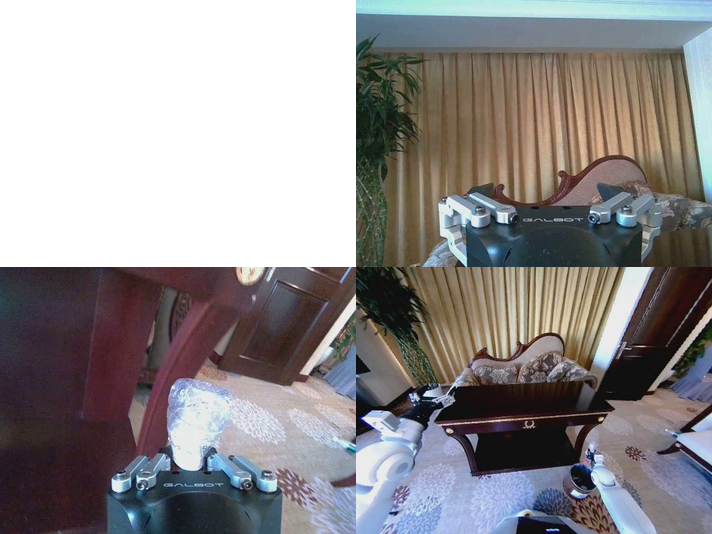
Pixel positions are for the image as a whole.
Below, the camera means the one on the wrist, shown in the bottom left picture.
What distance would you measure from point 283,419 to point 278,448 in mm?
422

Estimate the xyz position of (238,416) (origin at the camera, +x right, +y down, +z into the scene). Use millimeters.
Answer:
(408, 98, 1410)

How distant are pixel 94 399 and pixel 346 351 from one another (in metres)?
3.12

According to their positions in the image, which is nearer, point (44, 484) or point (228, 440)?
point (44, 484)

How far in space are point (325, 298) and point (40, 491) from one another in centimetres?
224.0

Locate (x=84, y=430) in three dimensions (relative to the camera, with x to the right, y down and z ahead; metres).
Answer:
(-0.337, 0.106, 0.803)

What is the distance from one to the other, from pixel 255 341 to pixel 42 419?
173.3 cm

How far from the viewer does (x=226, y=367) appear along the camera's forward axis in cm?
200.7

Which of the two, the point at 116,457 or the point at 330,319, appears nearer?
the point at 116,457

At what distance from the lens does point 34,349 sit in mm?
652

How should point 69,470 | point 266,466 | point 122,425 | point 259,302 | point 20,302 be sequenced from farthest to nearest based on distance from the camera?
1. point 259,302
2. point 266,466
3. point 122,425
4. point 69,470
5. point 20,302

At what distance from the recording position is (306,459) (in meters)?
1.26

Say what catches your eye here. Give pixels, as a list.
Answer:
- clear plastic bottle (199, 417)

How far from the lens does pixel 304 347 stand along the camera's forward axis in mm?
1989

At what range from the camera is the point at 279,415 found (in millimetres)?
1617

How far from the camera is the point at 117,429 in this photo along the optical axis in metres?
0.86

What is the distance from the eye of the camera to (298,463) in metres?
1.20

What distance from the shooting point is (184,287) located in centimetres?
27.7
